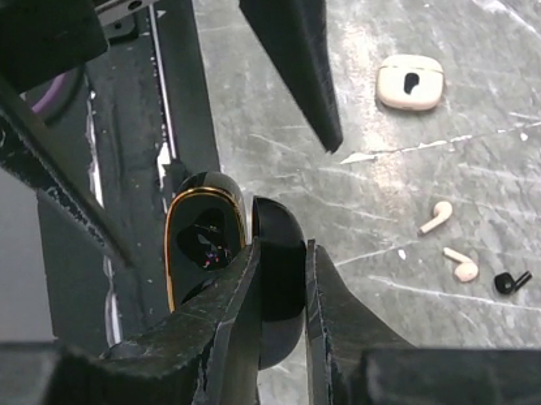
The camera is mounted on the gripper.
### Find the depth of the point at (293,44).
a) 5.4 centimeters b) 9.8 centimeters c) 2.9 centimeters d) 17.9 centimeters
d) 17.9 centimeters

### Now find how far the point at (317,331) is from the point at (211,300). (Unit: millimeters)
24 millimeters

